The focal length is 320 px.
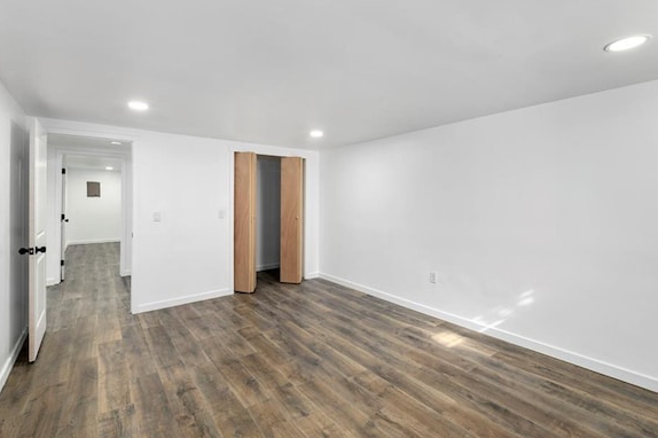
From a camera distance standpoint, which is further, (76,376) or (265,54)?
(76,376)

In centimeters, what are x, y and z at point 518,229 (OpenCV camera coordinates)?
(180, 11, 311)

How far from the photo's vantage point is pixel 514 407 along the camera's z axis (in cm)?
216

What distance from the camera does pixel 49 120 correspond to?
3283 mm

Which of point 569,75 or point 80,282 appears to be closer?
point 569,75

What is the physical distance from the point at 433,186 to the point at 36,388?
160 inches

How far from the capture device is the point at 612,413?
2.14m

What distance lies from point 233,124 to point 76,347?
2688mm

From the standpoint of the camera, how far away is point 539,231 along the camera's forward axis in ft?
9.74

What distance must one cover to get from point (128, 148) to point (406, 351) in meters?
5.03

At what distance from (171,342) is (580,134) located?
4.09 metres

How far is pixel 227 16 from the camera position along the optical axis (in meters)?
1.48

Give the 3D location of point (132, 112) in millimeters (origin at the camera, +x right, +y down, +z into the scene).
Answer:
(-1944, -1045, 3051)

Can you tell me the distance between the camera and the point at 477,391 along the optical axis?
2.33 meters

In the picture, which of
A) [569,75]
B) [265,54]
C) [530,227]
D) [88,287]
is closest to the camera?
[265,54]

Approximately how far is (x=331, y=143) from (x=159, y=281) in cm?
306

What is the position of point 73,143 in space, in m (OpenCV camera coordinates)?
(-3.72, -1.09, 4.46)

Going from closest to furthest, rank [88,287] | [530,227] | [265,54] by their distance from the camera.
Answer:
1. [265,54]
2. [530,227]
3. [88,287]

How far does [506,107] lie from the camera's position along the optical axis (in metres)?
3.00

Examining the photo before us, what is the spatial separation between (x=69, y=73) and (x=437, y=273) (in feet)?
12.7

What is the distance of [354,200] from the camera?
4903mm

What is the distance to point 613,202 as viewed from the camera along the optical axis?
257cm
